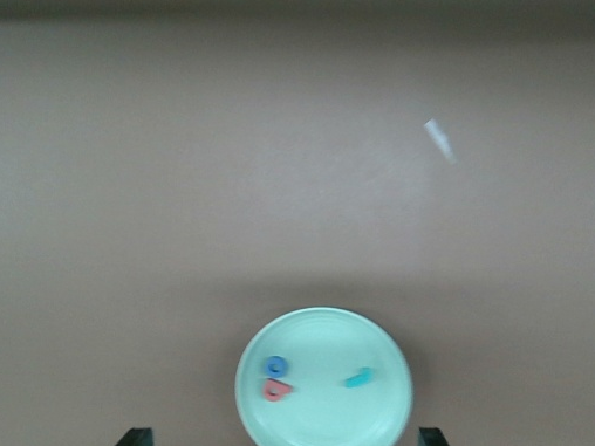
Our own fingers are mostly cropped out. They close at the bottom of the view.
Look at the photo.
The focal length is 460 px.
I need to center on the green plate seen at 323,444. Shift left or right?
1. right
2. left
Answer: 1
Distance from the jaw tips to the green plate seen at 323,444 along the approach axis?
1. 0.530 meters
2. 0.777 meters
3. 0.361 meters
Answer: 3
